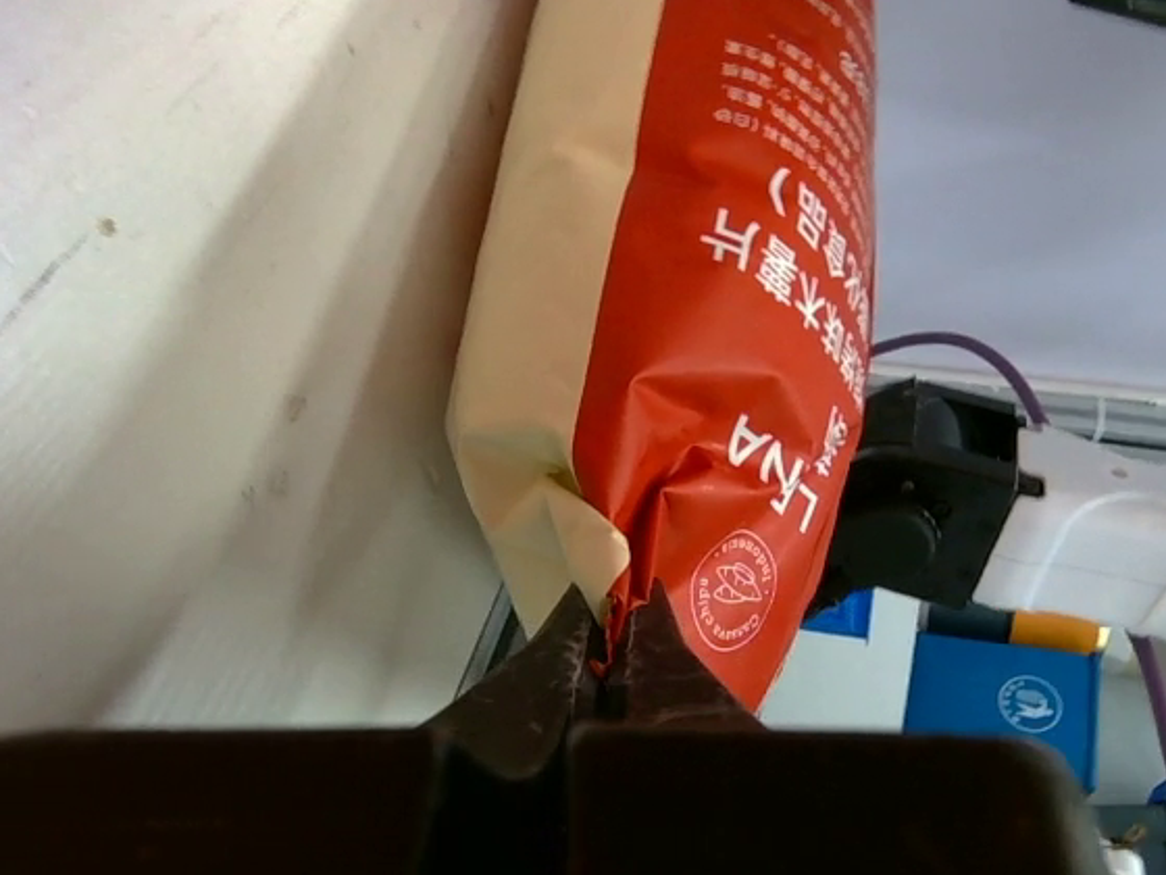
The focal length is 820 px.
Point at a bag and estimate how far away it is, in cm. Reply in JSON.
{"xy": [654, 405], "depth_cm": 14.3}
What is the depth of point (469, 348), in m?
0.163
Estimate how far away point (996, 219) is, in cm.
53.7
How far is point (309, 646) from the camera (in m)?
0.178
